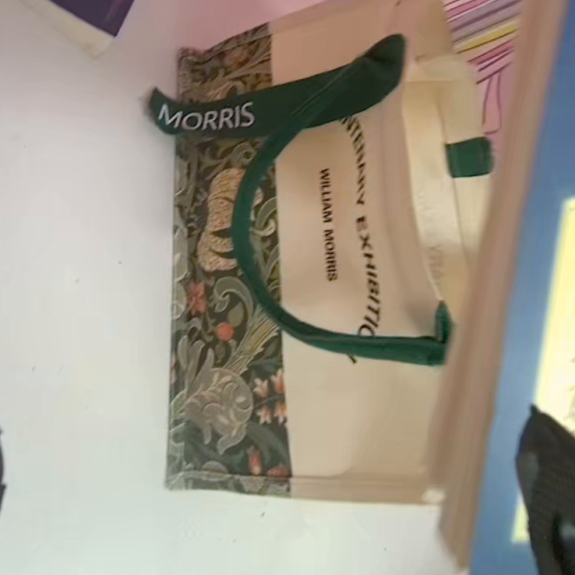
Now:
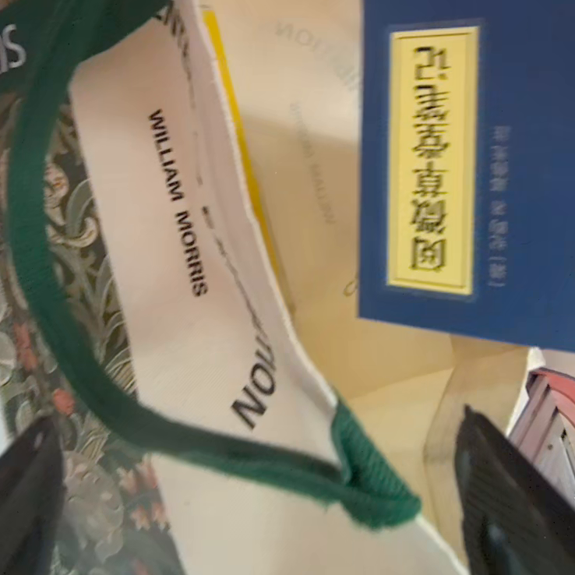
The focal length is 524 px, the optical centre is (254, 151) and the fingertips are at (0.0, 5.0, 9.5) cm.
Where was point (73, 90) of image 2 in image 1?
[288, 144]
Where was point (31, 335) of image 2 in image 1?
[207, 288]
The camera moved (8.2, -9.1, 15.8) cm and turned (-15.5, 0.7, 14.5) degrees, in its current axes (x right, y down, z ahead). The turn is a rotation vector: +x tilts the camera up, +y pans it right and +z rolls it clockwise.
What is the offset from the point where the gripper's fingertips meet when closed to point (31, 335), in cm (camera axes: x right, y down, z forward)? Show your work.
In image 1: (207, 288)
Lens distortion: small
With the camera's turn undone = (207, 288) rotated by (15.5, -0.7, -14.5) degrees = (219, 153)
Parallax in x = 219 − 31 = 188 px
Pixels from centre = 219 − 254 = -35 px
Depth = (focal length × move right − pixels from centre × move ahead) / parallax = (524 × 8.2 − (-35) × 15.8) / 188 = (4296.8 − (-553)) / 188 = 4849.8 / 188 = 25.8 cm
Right of the camera ≈ -11.0 cm
Down from the camera ≈ 8.5 cm
From the fingertips = (right, down, depth) − fingertips = (-11.0, 8.5, 25.8) − (0.0, 5.0, 9.5) = (-11.0, 3.5, 16.3) cm
Between the fingers? no
